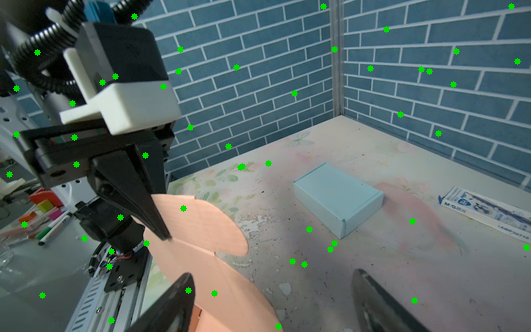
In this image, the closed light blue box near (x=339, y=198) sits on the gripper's right.
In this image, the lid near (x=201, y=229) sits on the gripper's left.
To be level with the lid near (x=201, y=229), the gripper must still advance 3.6 cm.
